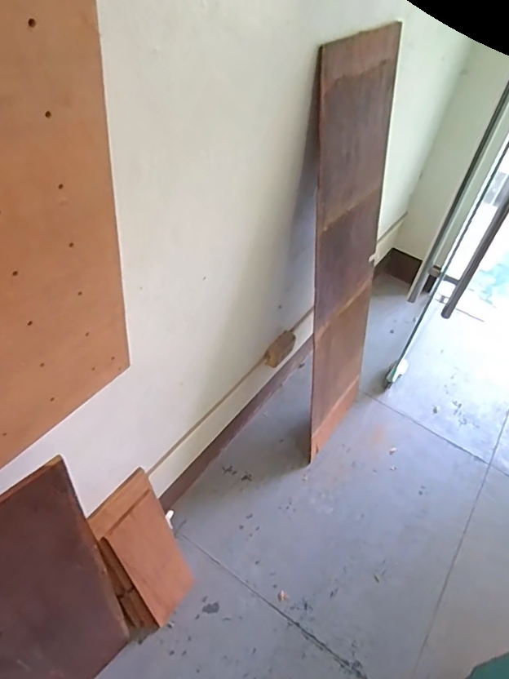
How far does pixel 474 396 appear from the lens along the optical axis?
6.773 feet

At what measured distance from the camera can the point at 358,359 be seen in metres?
1.816

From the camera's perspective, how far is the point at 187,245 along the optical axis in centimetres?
90.2

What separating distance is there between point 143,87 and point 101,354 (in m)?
0.412

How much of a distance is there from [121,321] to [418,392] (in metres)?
1.573

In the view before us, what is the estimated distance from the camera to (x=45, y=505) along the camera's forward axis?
2.328 feet

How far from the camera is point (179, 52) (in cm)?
63.5

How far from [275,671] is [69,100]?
1.410 m

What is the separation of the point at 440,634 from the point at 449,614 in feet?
0.221

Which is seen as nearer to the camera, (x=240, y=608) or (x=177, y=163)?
(x=177, y=163)

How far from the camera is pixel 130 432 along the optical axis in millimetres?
1101

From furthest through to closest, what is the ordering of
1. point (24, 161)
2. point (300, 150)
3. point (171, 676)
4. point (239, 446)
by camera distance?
point (239, 446) → point (171, 676) → point (300, 150) → point (24, 161)

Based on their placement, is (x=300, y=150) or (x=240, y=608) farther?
(x=240, y=608)

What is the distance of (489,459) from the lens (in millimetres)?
1830

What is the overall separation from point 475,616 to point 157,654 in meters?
0.928

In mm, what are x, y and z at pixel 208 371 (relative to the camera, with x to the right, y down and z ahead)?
(-123, 86, 1261)

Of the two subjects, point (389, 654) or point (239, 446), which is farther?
point (239, 446)

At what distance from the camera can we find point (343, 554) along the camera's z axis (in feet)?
4.975

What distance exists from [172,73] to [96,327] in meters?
0.384

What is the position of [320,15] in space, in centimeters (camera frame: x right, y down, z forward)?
(12.3, -59.7, 87.1)

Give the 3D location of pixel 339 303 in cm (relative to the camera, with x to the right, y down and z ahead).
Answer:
(26.7, -11.1, 147.6)

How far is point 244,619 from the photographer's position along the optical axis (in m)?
1.350

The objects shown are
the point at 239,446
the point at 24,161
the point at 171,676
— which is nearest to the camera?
the point at 24,161
